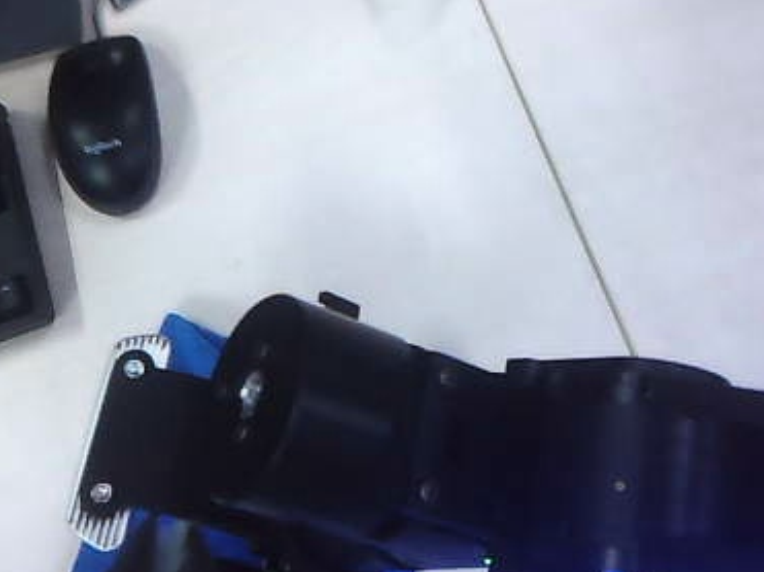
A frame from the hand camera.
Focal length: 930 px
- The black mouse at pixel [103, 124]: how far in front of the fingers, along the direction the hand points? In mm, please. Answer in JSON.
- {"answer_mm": 392}
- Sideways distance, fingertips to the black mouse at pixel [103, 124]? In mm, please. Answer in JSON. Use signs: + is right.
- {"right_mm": -81}
